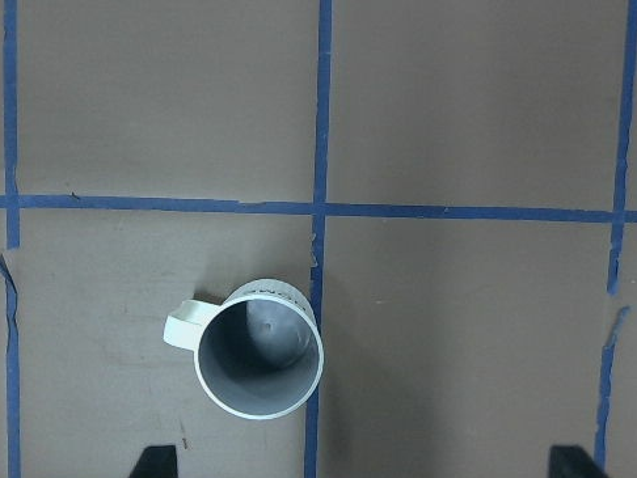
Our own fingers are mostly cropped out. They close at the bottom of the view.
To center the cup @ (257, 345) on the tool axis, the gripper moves 56 mm left and 60 mm down.
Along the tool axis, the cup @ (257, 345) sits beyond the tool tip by 325 mm.
